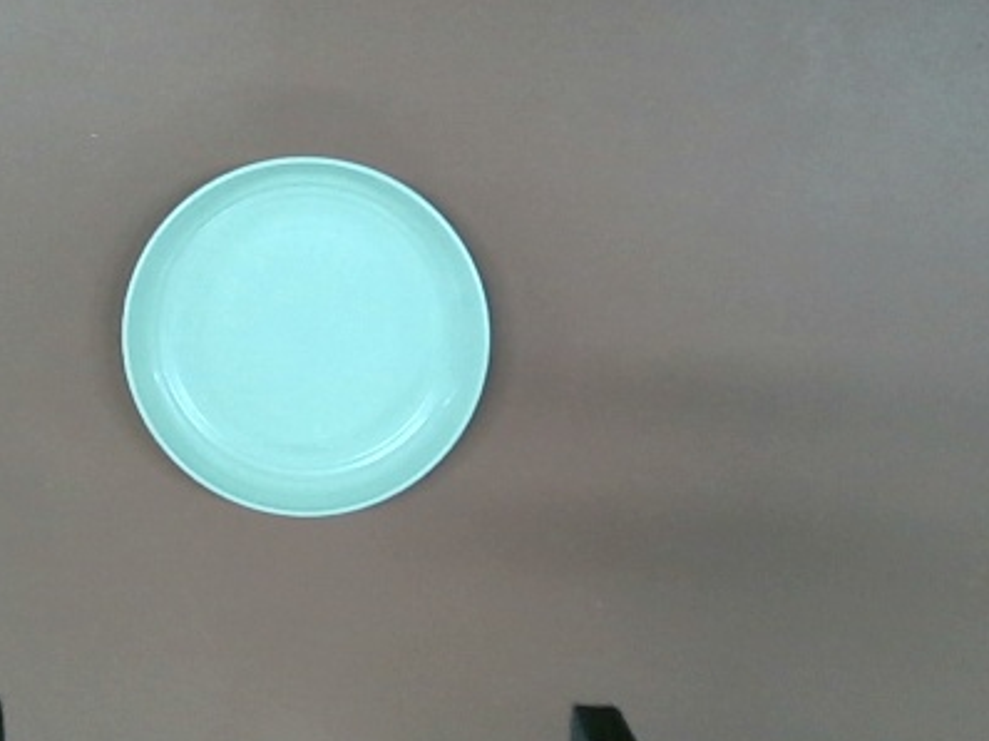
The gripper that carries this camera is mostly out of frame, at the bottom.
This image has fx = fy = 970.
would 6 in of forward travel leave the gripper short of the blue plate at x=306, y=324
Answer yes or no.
Yes
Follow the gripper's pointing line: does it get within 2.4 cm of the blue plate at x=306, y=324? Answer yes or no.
No
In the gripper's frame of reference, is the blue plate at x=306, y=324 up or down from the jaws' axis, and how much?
Up by 1.8 in
